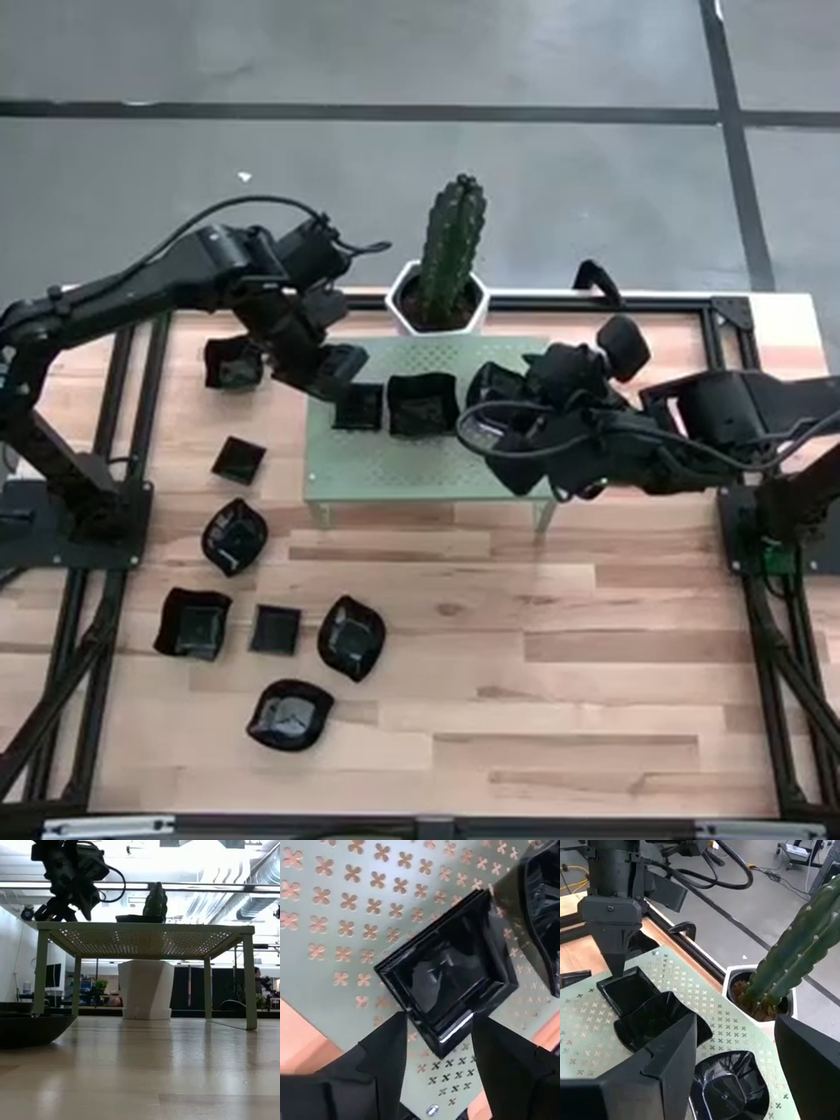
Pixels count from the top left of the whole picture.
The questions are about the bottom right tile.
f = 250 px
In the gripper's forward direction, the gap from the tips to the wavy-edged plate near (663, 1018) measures 19cm.
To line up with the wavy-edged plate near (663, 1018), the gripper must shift left.
